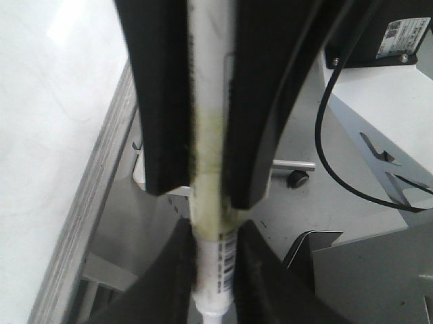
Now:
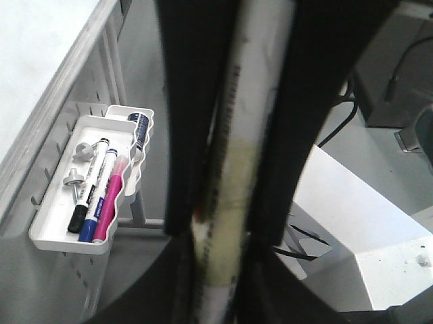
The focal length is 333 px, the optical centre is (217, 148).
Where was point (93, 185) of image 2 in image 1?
hidden
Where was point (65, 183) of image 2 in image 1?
hidden
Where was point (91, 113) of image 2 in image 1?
hidden
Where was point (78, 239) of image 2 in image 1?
hidden
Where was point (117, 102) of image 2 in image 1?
hidden
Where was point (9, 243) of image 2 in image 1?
[118, 184]
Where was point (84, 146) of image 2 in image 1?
hidden
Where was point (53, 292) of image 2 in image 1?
[156, 225]
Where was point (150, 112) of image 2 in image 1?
hidden
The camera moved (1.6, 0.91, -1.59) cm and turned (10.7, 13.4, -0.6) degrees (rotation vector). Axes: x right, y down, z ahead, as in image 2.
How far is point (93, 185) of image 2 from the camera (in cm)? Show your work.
In image 1: hidden, so can't triangulate
Depth ≈ 43.8 cm
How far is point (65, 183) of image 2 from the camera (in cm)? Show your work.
In image 1: hidden, so can't triangulate
Depth ≈ 43.5 cm
